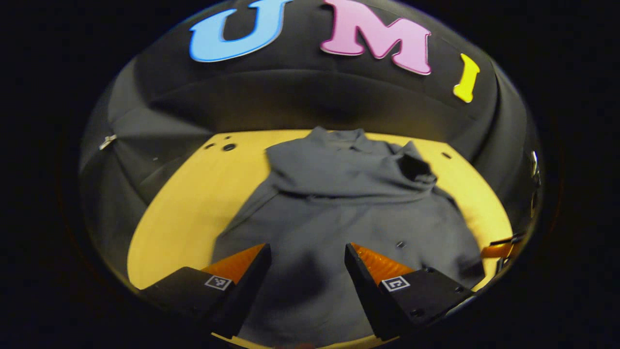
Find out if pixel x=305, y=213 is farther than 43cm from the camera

nope

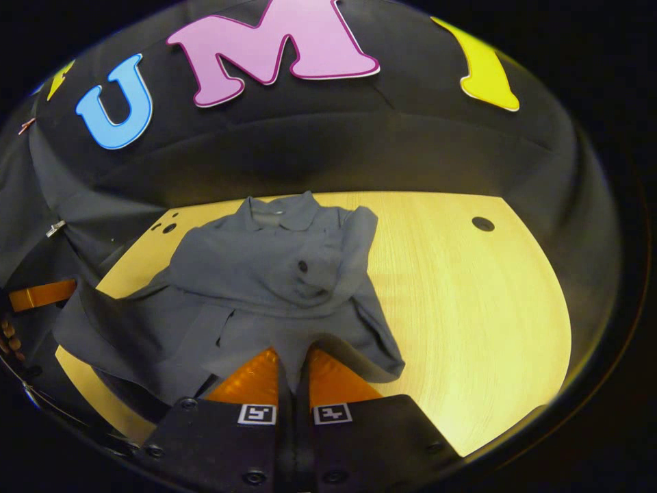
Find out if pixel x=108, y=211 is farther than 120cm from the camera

nope

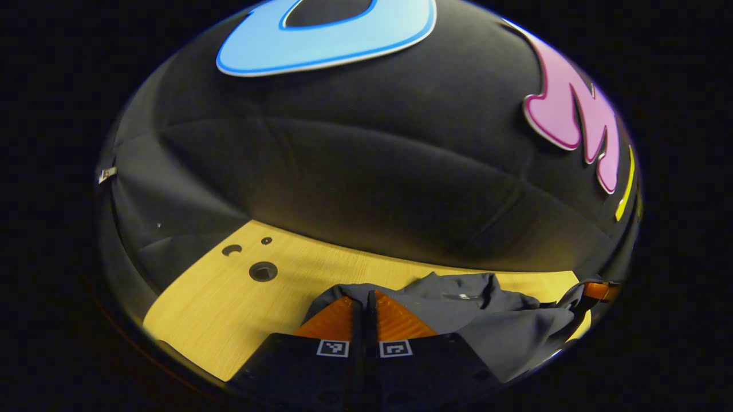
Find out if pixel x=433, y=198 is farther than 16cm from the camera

yep

